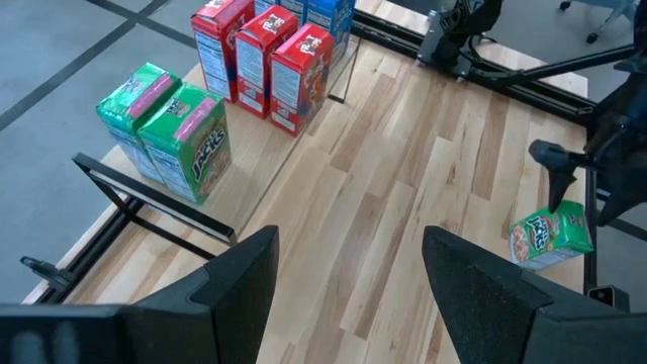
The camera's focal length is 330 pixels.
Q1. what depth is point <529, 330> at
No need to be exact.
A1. 6 centimeters.

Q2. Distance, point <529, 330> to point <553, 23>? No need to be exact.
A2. 321 centimeters.

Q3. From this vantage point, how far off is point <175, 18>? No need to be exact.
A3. 199 centimeters.

